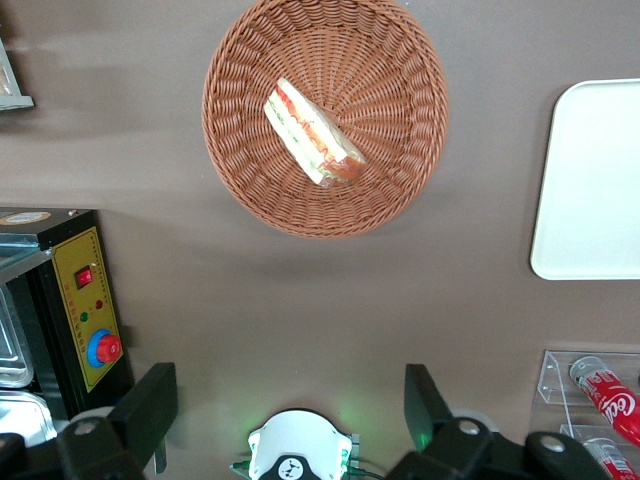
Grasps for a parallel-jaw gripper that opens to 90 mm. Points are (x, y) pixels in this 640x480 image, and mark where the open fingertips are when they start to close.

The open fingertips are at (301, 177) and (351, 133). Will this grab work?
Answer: Yes

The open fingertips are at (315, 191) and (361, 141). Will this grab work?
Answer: Yes

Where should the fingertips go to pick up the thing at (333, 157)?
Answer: [[291, 162], [330, 115]]

